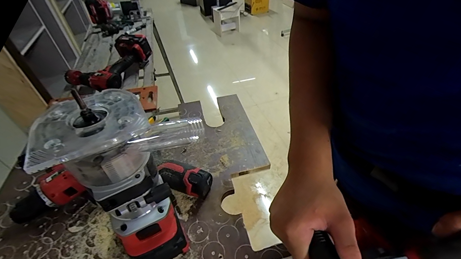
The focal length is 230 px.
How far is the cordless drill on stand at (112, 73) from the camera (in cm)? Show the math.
Endpoints: (72, 86), (145, 37)
True size: about 31.8 cm
Size in the image = sqrt((145 - 72)^2 + (86 - 37)^2) = 88 px
Depth = focal length * true size / size in the image = 230 * 31.8 / 88 = 83.1 cm
